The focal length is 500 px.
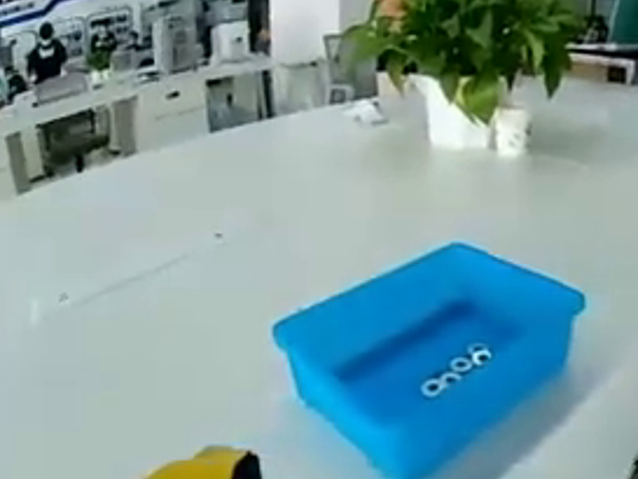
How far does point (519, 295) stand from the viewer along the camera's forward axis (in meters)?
0.316

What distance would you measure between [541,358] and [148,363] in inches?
11.43

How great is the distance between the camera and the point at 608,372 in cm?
27.6

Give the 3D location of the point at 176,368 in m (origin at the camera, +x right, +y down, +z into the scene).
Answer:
(-0.114, 0.094, 0.359)

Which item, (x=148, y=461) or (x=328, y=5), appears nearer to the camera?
(x=148, y=461)

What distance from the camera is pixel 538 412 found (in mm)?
261

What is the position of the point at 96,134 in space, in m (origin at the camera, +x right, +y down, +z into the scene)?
(-1.820, -0.777, 3.569)

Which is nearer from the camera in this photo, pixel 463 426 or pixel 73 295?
pixel 463 426

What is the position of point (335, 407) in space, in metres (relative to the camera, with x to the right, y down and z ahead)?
(0.005, 0.089, 0.254)

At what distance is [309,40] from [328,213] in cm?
332.1

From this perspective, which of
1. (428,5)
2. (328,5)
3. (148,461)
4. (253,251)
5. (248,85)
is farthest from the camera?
(248,85)

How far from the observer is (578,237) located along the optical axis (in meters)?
0.455

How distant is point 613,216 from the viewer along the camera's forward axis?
488mm

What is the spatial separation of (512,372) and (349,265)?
230 millimetres

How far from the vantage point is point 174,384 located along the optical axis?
343mm

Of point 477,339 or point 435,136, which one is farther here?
point 435,136

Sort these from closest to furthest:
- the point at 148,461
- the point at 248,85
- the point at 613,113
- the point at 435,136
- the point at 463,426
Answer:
the point at 463,426
the point at 148,461
the point at 435,136
the point at 613,113
the point at 248,85

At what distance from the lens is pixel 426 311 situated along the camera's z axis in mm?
362

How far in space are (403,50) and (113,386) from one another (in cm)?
60.7

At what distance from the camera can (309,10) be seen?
3475 millimetres

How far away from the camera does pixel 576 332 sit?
32.0 centimetres

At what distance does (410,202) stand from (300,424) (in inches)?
14.43

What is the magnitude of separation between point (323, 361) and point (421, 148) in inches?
22.45
